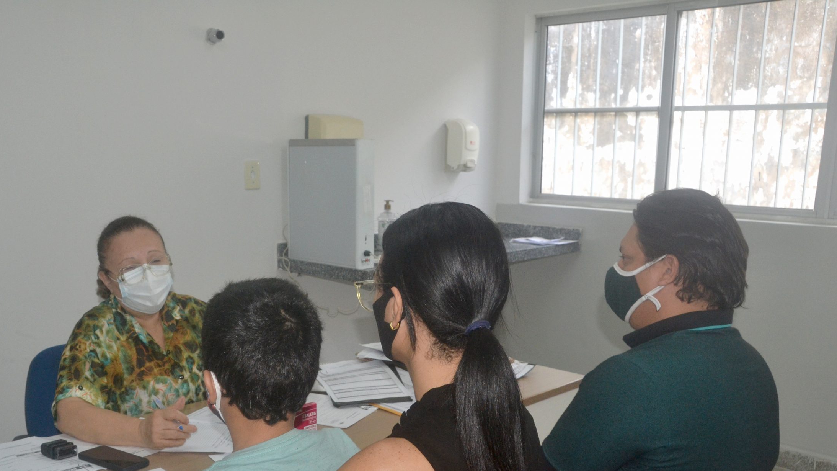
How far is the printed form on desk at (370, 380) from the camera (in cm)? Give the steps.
Edges: (317, 378), (411, 396)
True span ≈ 27.7 cm
Apparent span = √((411 − 317)² + (396 − 378)²) = 96 px
Focal length ≈ 750 px
Depth = focal length × true span / apparent span = 750 × 27.7 / 96 = 216.4 cm
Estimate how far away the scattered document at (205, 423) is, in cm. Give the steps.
Edges: (161, 450), (231, 452)
True span ≈ 16.4 cm
Apparent span = √((231 − 161)² + (452 − 450)²) = 70 px
Depth = focal length × true span / apparent span = 750 × 16.4 / 70 = 175.7 cm
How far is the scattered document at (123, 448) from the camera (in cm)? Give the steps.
Edges: (58, 435), (159, 451)
True span ≈ 23.5 cm
Apparent span = √((159 − 58)² + (451 − 435)²) = 102 px
Depth = focal length × true span / apparent span = 750 × 23.5 / 102 = 172.8 cm
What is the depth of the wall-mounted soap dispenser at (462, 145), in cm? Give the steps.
Edges: (462, 119), (463, 171)
True span ≈ 27.5 cm
Apparent span = √((463 − 462)² + (171 − 119)²) = 52 px
Depth = focal length × true span / apparent span = 750 × 27.5 / 52 = 396.6 cm
